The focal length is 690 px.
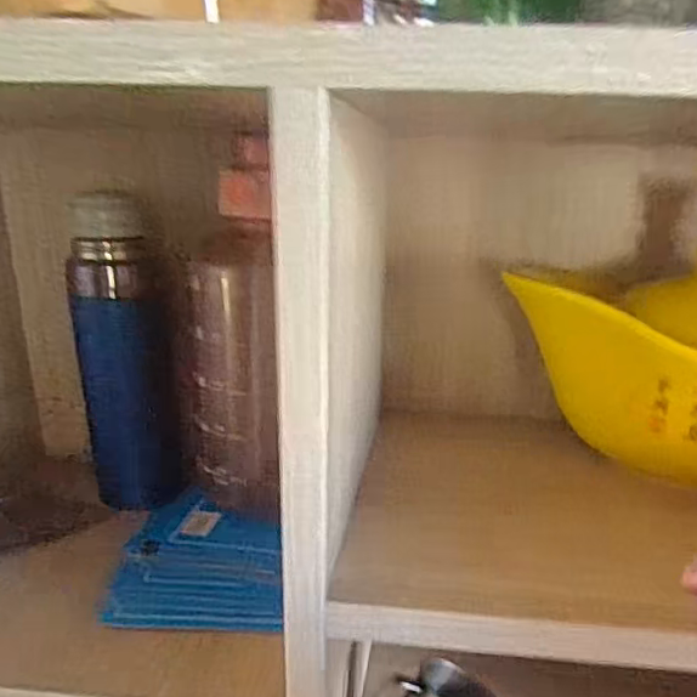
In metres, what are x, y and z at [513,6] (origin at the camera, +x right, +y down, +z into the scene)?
(0.100, -0.195, 0.453)

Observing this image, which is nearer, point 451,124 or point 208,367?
point 208,367

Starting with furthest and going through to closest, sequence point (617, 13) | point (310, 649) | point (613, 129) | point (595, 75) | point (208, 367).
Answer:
1. point (613, 129)
2. point (208, 367)
3. point (617, 13)
4. point (310, 649)
5. point (595, 75)

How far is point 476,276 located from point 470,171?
0.078 meters

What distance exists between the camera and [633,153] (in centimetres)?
54.3

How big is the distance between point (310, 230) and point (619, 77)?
11.5cm

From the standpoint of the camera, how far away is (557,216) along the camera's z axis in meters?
0.563

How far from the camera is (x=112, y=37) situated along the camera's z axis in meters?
0.262

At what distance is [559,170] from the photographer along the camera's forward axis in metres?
0.556

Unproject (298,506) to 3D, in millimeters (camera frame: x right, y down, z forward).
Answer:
(-21, 70, 291)

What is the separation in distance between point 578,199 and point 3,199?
466mm

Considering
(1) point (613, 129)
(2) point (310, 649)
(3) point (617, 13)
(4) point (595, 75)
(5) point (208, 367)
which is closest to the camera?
(4) point (595, 75)

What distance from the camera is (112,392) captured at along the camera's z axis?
552 mm

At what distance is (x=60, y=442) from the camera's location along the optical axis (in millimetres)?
671

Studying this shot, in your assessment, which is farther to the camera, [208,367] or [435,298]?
[435,298]

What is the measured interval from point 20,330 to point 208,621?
328 millimetres

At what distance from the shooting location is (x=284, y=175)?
264mm

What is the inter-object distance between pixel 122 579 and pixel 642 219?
461mm

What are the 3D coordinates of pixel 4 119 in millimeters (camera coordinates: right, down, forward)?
(-273, -174, 616)

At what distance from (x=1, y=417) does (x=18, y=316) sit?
93 mm

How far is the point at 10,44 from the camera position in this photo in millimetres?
261

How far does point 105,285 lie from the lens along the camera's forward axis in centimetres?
53.6

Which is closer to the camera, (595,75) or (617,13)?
(595,75)
